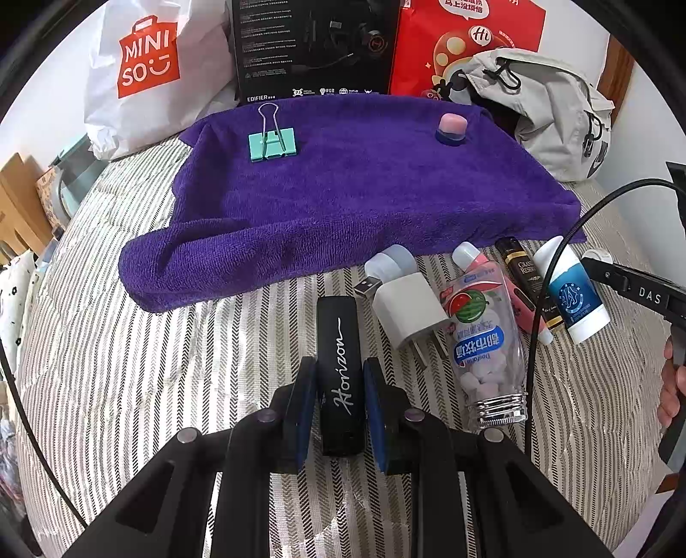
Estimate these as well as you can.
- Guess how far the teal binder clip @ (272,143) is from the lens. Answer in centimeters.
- 20.2 centimeters
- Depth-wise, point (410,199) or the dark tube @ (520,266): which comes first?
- the dark tube @ (520,266)
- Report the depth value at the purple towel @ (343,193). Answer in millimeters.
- 186 millimeters
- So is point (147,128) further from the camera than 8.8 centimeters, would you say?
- yep
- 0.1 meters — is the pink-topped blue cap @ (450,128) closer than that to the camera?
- nope
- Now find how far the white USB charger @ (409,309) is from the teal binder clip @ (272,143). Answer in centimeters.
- 19.0 centimeters
